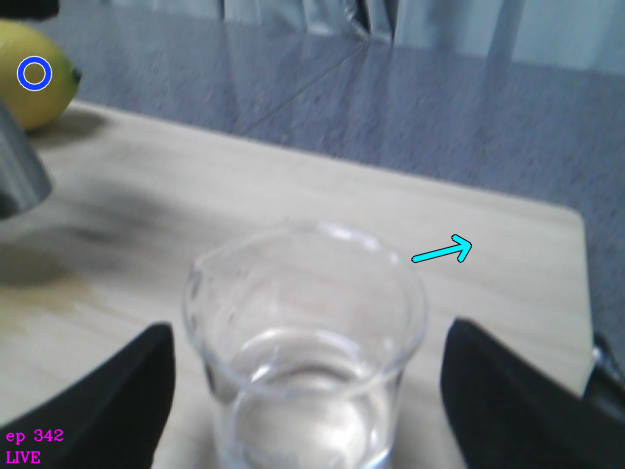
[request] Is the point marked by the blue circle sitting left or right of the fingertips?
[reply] left
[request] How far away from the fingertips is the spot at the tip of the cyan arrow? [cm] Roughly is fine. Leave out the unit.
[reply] 11
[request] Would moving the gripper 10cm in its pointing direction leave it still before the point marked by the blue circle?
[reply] yep
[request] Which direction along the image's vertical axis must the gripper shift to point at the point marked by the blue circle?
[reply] up
